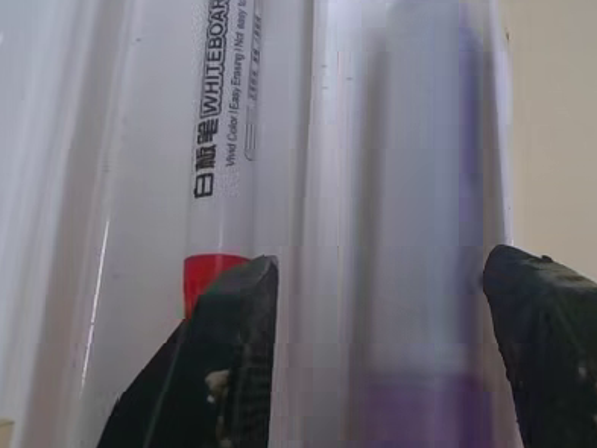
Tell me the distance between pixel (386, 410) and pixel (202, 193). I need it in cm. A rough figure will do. 5 cm
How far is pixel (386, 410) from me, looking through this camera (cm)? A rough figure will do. 10 cm
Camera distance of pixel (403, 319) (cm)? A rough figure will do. 11 cm
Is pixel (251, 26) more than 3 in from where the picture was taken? Yes
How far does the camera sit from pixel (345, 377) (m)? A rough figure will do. 0.12 m
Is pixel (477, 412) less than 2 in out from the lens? No
